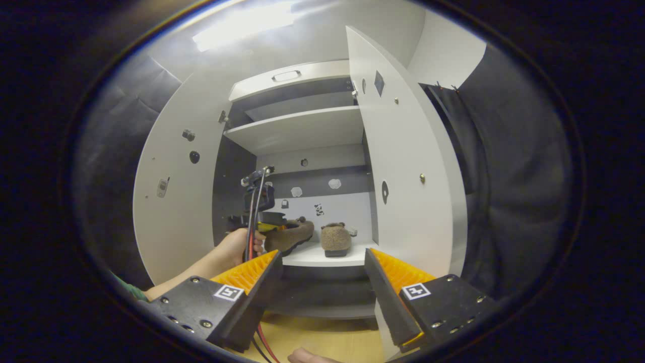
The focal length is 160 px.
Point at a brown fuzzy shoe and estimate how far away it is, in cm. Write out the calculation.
Location: (334, 235)
Endpoints: (321, 240), (351, 238)
Size in pixels = √((351 − 321)² + (240 − 238)²) = 30 px
Real size ≈ 7.3 cm
Depth = focal length × real size ÷ size in pixels = 160 × 7.3 ÷ 30 = 38.9 cm
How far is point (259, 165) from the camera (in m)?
0.713
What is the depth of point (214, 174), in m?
0.429
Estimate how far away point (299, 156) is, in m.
0.688
